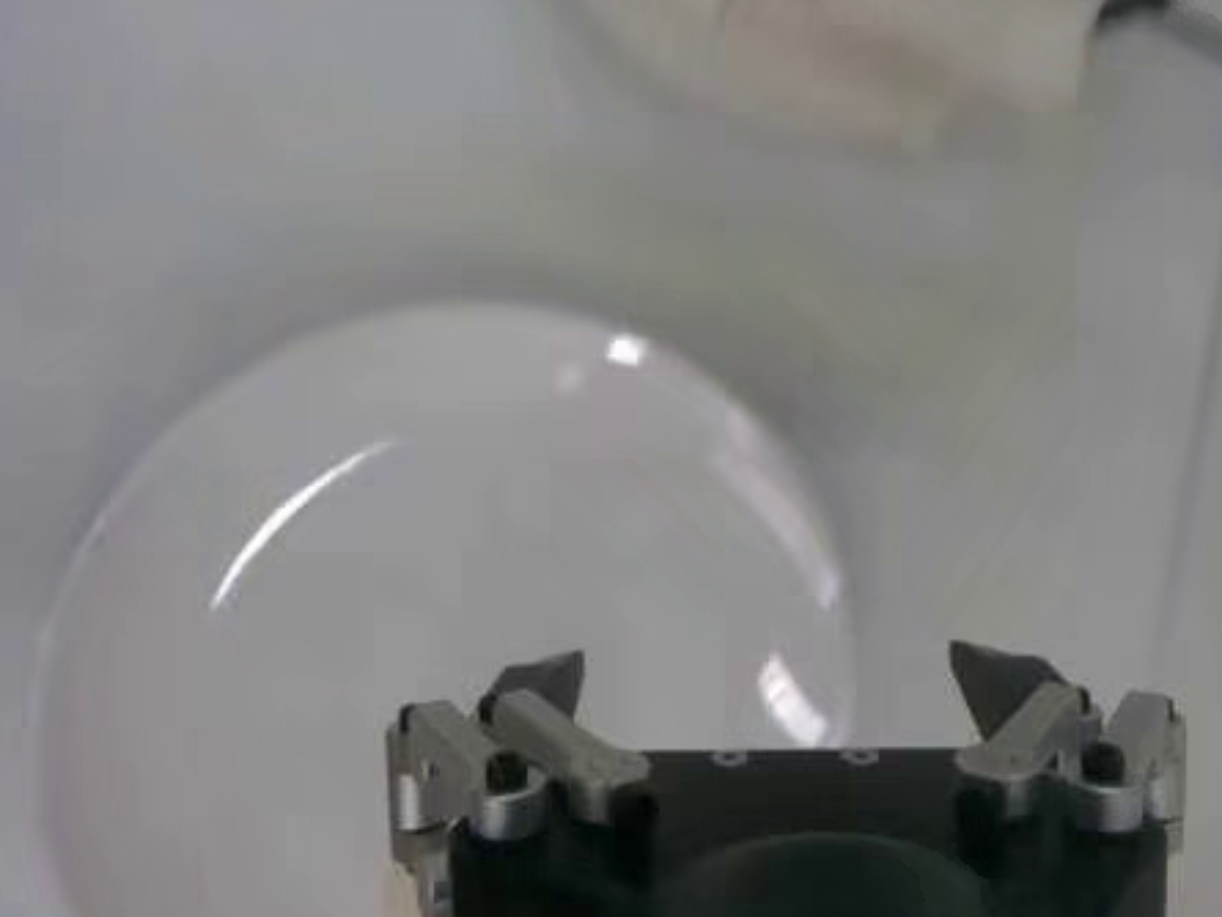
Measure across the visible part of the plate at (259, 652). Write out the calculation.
Actual size ≈ 30.0 cm
Edges: (39, 794), (776, 439)
Apparent size = √((776 − 39)² + (794 − 439)²) = 818 px
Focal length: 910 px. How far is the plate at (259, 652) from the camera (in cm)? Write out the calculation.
Depth = focal length × actual size ÷ apparent size = 910 × 30.0 ÷ 818 = 33.4 cm
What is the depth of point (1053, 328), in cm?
47.5
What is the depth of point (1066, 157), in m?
0.477
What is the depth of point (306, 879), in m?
0.354
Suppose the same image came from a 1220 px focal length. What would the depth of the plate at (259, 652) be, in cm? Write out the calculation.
Depth = focal length × actual size ÷ apparent size = 1220 × 30.0 ÷ 818 = 44.7 cm
